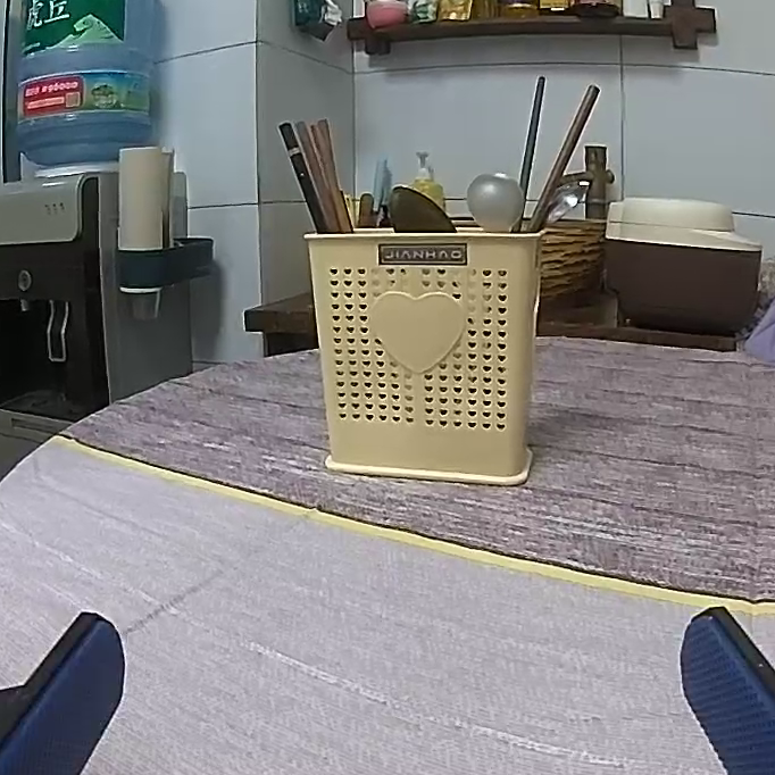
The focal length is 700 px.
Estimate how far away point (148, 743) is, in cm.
21.5
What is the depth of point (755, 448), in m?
0.475
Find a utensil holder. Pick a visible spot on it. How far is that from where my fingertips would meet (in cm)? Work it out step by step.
Where the fingertips would meet: pixel (408, 610), depth ≈ 12.9 cm
Utensil holder: pixel (428, 322), depth ≈ 41.1 cm
Forward = object depth - fingertip depth = 41.1 - 12.9 = 28.2 cm
Right of the fingertips ≈ 1.4 cm
Down from the fingertips ≈ -9.3 cm
Distance = √(forward² + right² + down²) = √(28.2² + 1.4² + (-9.3)²) = 29.7 cm
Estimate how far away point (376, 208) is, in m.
1.464
